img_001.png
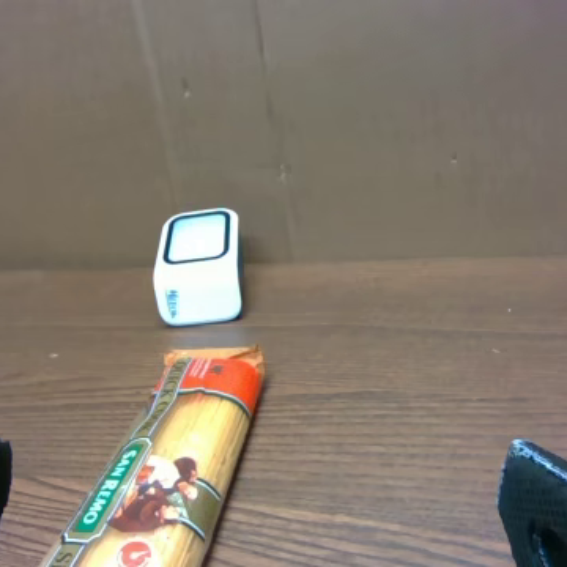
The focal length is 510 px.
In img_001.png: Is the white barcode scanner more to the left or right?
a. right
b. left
b
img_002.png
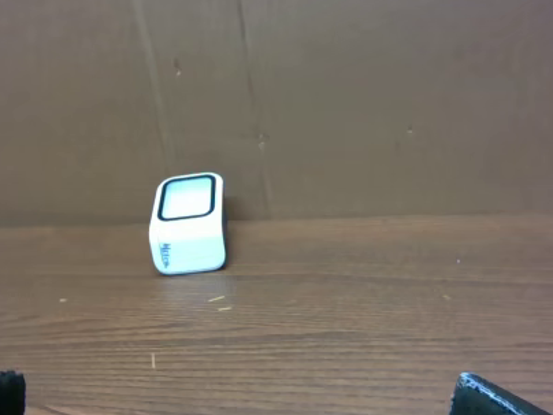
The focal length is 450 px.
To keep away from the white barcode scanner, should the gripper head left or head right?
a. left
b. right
b
